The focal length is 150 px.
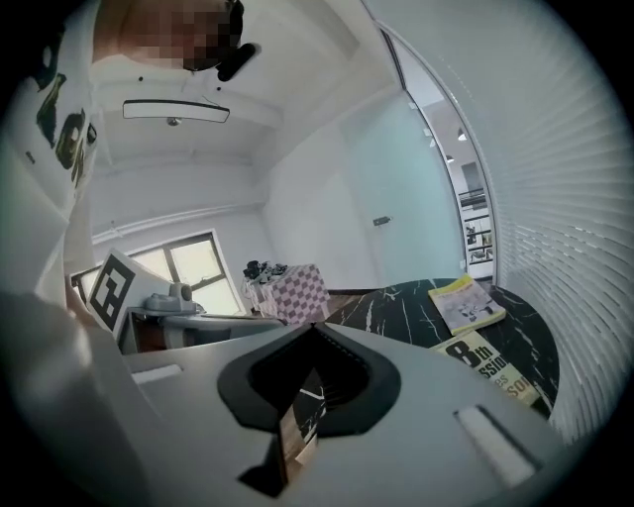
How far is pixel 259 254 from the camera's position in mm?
3047

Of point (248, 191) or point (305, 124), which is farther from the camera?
point (248, 191)

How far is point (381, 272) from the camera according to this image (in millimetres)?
1827

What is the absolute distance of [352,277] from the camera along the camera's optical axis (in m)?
2.141

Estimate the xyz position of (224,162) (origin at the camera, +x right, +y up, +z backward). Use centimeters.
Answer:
(-187.9, 174.4, -247.6)

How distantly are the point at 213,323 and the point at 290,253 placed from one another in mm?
2793

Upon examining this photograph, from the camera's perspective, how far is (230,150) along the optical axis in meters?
2.438

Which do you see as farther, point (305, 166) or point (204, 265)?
point (204, 265)

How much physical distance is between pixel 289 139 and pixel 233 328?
2.846 m

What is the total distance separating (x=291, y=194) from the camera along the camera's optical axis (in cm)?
244.8

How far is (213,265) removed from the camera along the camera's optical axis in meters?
2.536

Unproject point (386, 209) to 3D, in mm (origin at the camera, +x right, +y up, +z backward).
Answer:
(794, 456, -1589)

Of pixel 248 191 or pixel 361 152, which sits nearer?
pixel 361 152

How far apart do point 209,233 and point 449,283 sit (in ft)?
10.948

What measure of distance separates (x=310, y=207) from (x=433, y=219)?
5.467 feet

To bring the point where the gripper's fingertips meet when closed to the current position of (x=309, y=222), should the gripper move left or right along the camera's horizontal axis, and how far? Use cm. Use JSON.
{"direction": "left", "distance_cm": 12.0}

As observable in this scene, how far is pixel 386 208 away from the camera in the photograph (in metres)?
1.586

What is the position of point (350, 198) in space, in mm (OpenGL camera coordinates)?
(419, 651, -1836)

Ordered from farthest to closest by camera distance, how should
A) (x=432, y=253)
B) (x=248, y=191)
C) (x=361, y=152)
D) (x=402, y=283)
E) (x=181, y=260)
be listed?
(x=248, y=191)
(x=181, y=260)
(x=361, y=152)
(x=432, y=253)
(x=402, y=283)

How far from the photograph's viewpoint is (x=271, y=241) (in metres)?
3.106

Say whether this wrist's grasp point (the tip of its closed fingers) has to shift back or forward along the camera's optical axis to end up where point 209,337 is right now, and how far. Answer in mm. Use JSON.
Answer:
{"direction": "back", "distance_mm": 21}

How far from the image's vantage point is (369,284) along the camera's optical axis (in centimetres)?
198.1

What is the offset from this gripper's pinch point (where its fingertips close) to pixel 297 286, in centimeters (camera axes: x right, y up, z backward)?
(-20.3, -34.5, -143.6)

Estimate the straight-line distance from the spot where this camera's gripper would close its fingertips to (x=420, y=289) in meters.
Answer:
0.701

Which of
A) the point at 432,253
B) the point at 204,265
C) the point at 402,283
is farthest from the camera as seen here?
the point at 204,265

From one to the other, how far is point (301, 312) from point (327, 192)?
1586mm

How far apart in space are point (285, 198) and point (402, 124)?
2067 millimetres
